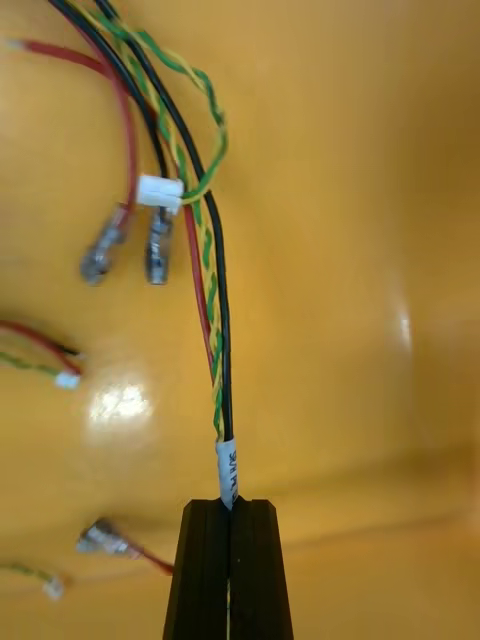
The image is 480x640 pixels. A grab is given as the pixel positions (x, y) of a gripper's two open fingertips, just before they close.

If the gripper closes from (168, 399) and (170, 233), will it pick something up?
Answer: No

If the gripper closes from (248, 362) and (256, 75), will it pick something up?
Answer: No

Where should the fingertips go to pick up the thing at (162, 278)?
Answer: [[167, 87], [167, 332]]

